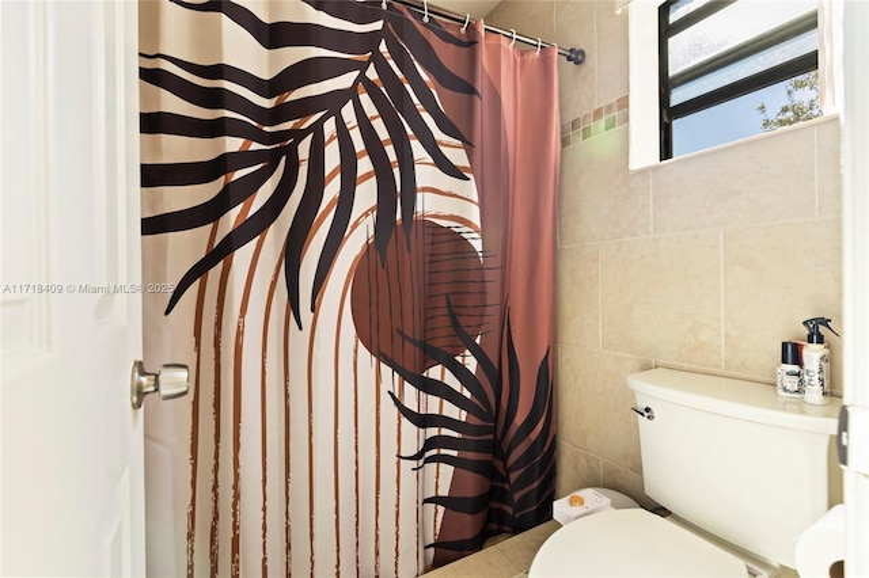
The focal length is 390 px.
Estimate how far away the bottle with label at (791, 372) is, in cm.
85.6
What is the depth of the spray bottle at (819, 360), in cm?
81.9
